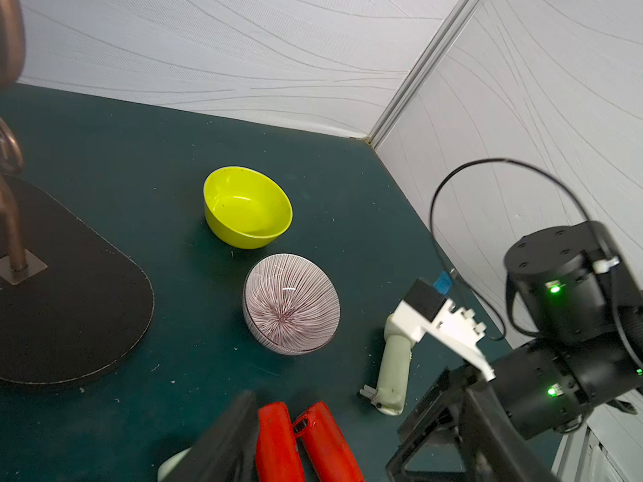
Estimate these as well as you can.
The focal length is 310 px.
**From the camera, how far is pixel (564, 180)?**
0.544 metres.

**How far does the camera sit from pixel (101, 267)?**
0.318 metres.

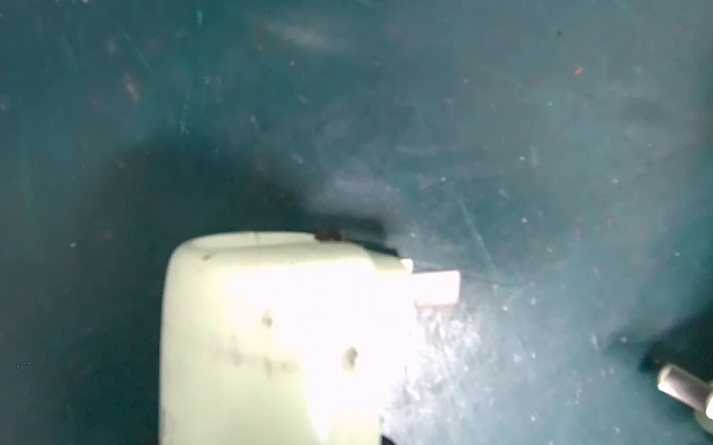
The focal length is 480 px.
**From the camera, how far is pixel (504, 420)?**
0.122 metres.

**How far does the camera sit from pixel (359, 172)?**
0.101 metres.

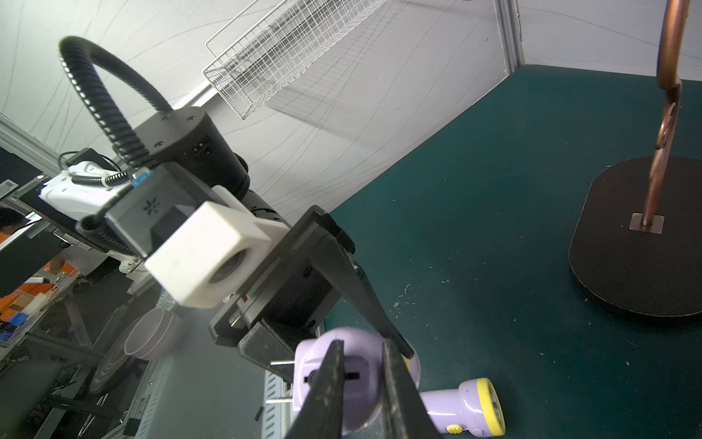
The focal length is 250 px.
**From the camera, how far is pixel (382, 146)?**
0.682 metres.

**How far does the camera sit from pixel (402, 400)?**
0.066 metres.

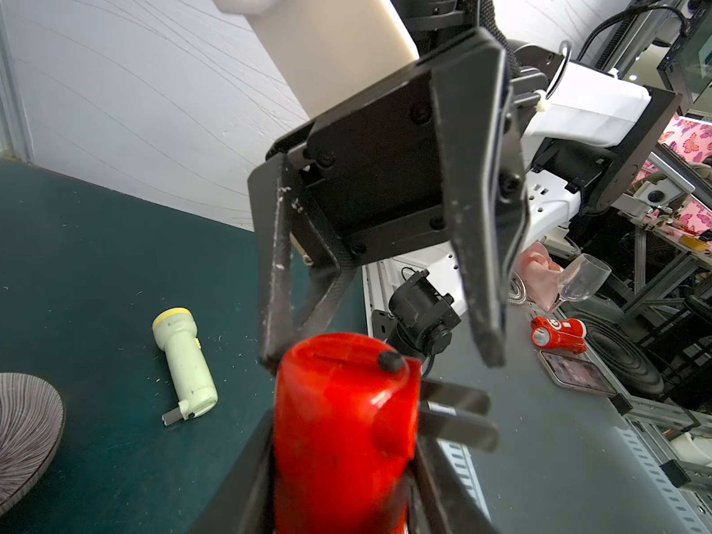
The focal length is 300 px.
**From the camera, how far is pixel (436, 510)?**
0.064 metres.

**How far does the camera sit from pixel (247, 450)?**
0.078 metres.

